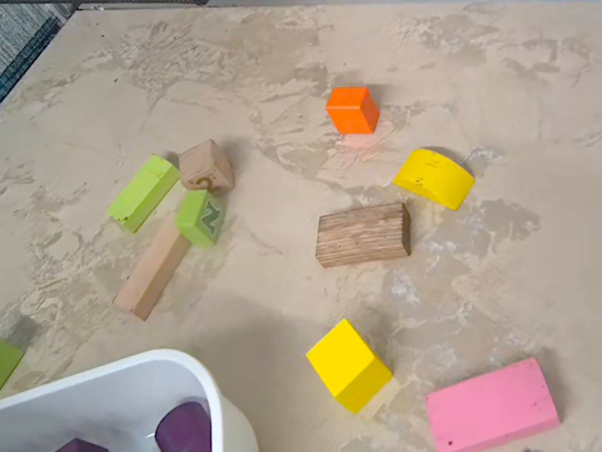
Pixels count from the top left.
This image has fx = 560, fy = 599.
Query: Which of the two, the orange block or the white storage bin, is further from the camera? Format: JSON
Result: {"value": "orange block"}
Query: Sanity check: how long is the pink bar really (cm)? Format: JSON
Result: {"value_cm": 6.1}
